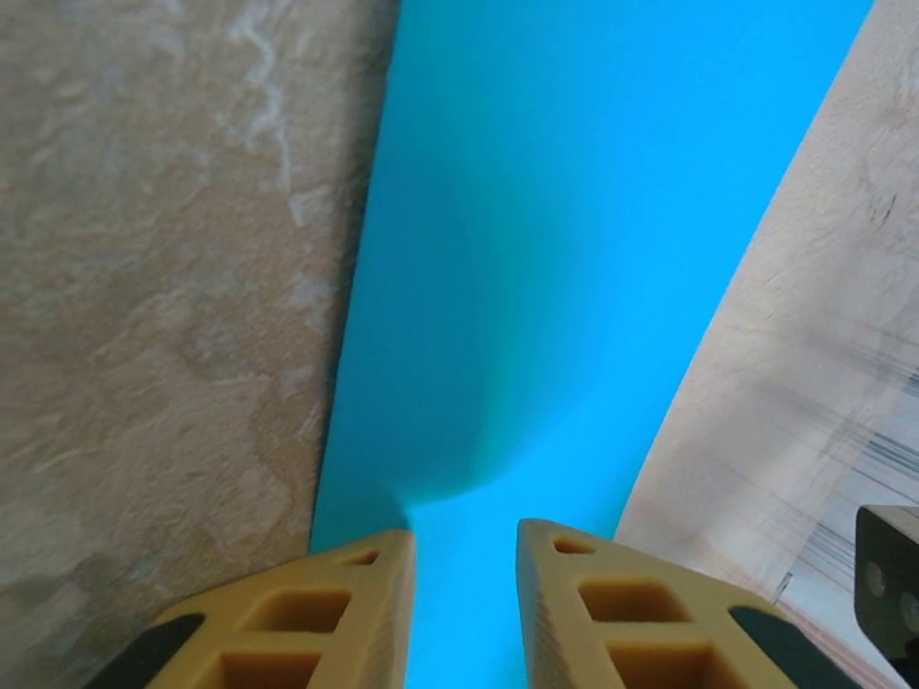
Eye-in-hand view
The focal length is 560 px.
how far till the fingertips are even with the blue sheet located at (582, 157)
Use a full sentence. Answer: For the fingertips to be even with the blue sheet located at (582, 157), the arm must advance 11 mm.
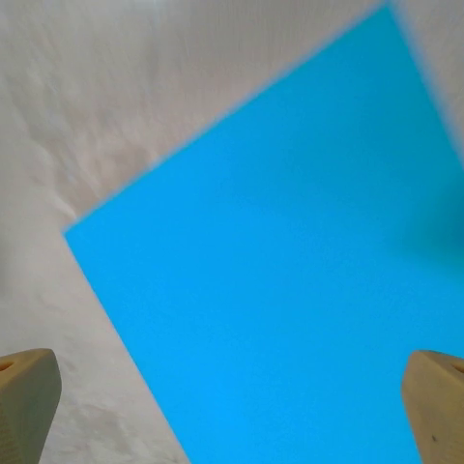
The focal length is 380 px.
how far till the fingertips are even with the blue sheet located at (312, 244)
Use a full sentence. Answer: For the fingertips to be even with the blue sheet located at (312, 244), the arm must advance 51 mm.
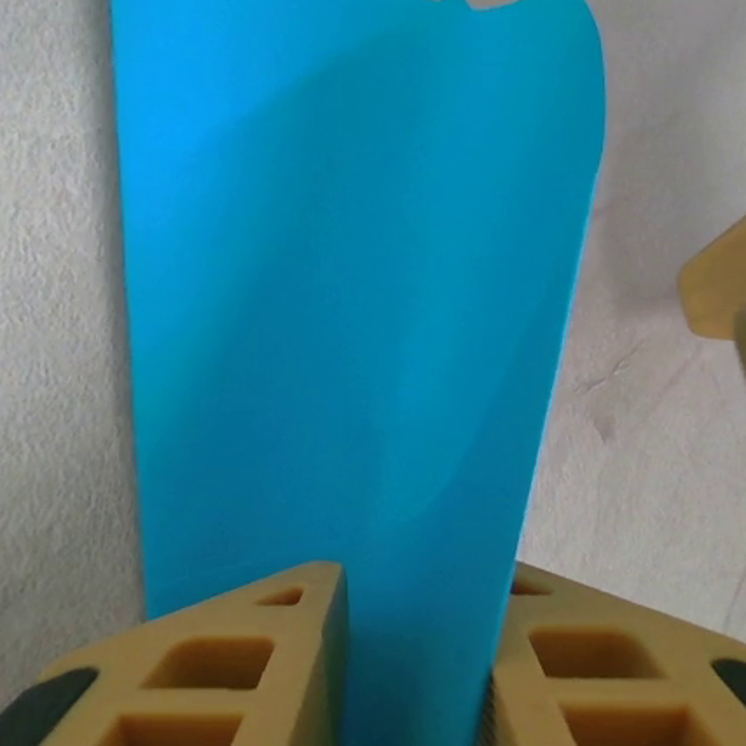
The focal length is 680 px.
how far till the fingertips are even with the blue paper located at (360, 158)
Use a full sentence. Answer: For the fingertips to be even with the blue paper located at (360, 158), the arm must advance 49 mm.
